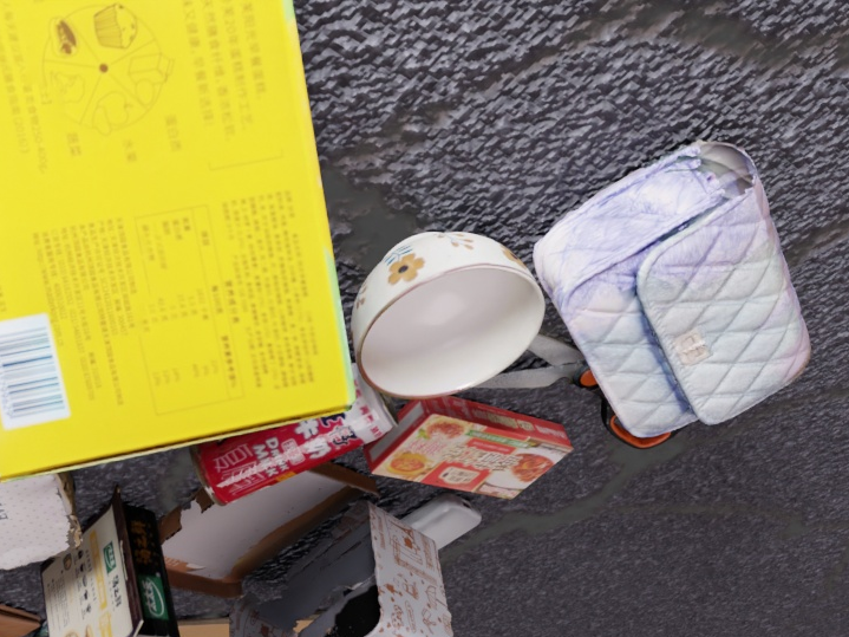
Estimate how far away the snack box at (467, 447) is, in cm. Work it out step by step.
Edges: (397, 417), (571, 451)
Real span ~ 13.4 cm
Apparent span = sqrt((571 - 397)**2 + (451 - 417)**2) = 177 px
Focal length ~ 1080 px
Depth = focal length * real span / apparent span = 1080 * 13.4 / 177 = 81.8 cm
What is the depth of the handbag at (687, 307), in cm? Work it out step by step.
Edges: (621, 178), (751, 408)
Real span ~ 16.6 cm
Apparent span = sqrt((751 - 621)**2 + (408 - 178)**2) = 264 px
Depth = focal length * real span / apparent span = 1080 * 16.6 / 264 = 67.9 cm
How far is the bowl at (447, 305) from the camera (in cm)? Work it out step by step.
Edges: (351, 314), (544, 314)
Real span ~ 11.4 cm
Apparent span = 544 - 351 = 193 px
Depth = focal length * real span / apparent span = 1080 * 11.4 / 193 = 63.8 cm
